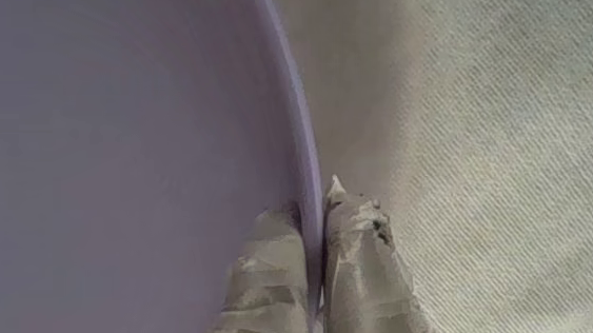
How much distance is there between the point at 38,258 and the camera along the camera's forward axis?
0.192 m

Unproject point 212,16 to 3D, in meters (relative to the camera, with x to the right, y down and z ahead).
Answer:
(-0.018, -0.031, 0.147)

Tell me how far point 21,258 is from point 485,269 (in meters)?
0.133

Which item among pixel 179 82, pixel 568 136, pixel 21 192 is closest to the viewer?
pixel 568 136

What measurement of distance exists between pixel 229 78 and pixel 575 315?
8.6cm

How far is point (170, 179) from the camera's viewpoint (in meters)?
0.169

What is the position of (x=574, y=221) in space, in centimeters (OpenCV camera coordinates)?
(5.0, 1.0, 12.6)

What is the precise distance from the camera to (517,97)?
0.387 feet

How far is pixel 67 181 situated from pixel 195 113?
1.94 inches

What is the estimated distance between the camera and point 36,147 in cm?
18.5

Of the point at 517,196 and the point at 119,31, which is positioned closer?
the point at 517,196

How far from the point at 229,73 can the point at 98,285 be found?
0.077m

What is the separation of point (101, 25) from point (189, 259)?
60 mm

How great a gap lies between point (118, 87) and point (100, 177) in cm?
2.6

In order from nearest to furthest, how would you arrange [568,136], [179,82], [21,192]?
[568,136] < [179,82] < [21,192]

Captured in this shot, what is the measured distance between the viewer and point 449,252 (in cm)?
12.9

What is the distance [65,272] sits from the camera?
190 millimetres

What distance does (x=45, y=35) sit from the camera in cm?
17.4

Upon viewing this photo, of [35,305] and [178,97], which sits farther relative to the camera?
[35,305]

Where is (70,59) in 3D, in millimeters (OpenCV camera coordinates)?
(-57, -27, 173)

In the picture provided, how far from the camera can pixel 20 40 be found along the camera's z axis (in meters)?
0.177

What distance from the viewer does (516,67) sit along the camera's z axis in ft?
0.381
